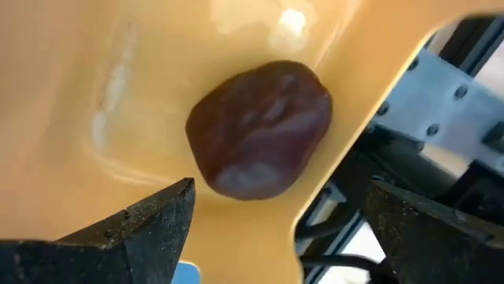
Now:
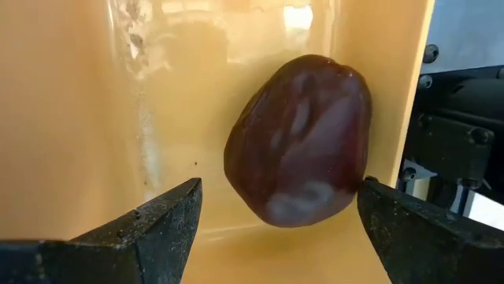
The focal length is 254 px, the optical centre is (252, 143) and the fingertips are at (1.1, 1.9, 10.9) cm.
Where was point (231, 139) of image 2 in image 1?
[204, 101]
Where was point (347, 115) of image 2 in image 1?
[311, 124]
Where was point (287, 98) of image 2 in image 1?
[271, 89]
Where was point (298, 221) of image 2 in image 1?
[233, 190]
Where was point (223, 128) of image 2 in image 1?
[200, 87]
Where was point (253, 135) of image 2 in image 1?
[228, 106]
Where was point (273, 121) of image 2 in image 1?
[251, 103]
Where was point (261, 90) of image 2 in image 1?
[250, 71]
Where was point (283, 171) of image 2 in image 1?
[244, 146]
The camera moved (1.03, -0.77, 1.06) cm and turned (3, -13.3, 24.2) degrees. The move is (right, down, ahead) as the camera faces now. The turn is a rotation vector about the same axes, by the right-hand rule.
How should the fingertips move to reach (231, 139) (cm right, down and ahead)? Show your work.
Same point in image 1: (204, 101)
Lens distortion: small
With the camera's turn undone = (204, 101) rotated by (-3, 13.3, -24.2) degrees = (252, 126)
Shift in x = 252 - 231 = 21 px
Pixels from centre = 252 - 252 = 0 px
Depth = (focal length · move right - pixels from centre · move ahead) / shift = (254 · 1.03 - 0 · 1.06) / 21 = (261.62 - 0) / 21 = 261.62 / 21 = 12.5 cm
Right of the camera = (x - centre x) · depth / focal length = (231 - 252) · 12.5 / 254 = -1.0 cm
Down from the camera = (y - centre y) · depth / focal length = (139 - 143) · 12.5 / 254 = -0.2 cm
Offset = (right, down, depth) - fingertips = (-1.0, -0.2, 12.5) - (1.1, 1.9, 10.9) = (-2.1, -2.1, 1.6) cm
Between the fingers? no
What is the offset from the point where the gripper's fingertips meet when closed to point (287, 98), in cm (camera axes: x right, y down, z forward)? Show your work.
Same point in image 1: (271, 89)
Lens distortion: small
With the camera's turn undone = (271, 89) rotated by (-3, 13.3, -24.2) degrees = (308, 85)
Shift in x = 308 - 287 = 21 px
Pixels from centre = 308 - 252 = 56 px
Depth = (focal length · move right - pixels from centre · move ahead) / shift = (254 · 1.03 - 56 · 1.06) / 21 = (261.62 - 59.36) / 21 = 202.26 / 21 = 9.6 cm
Right of the camera = (x - centre x) · depth / focal length = (287 - 252) · 9.6 / 254 = 1.3 cm
Down from the camera = (y - centre y) · depth / focal length = (98 - 143) · 9.6 / 254 = -1.7 cm
Offset = (right, down, depth) - fingertips = (1.3, -1.7, 9.6) - (1.1, 1.9, 10.9) = (0.2, -3.6, -1.3) cm
Between the fingers? no
